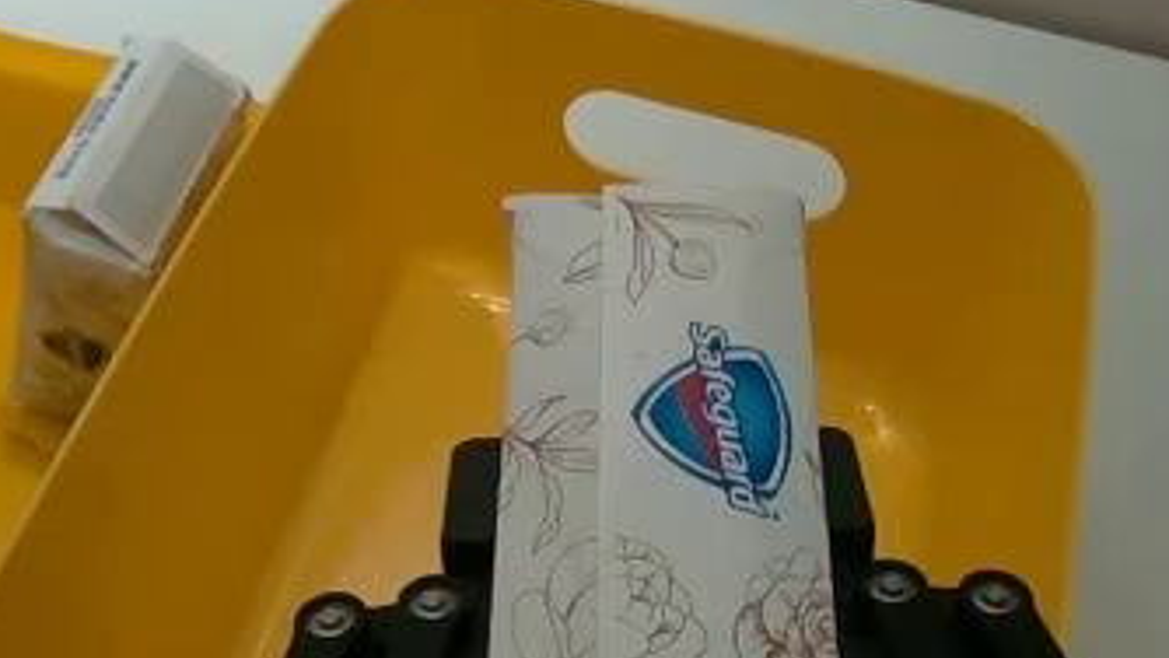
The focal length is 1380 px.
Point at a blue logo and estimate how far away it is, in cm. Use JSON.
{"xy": [715, 411], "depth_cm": 15.4}
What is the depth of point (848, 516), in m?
0.159
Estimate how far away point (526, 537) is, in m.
0.152
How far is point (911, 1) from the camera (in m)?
0.537
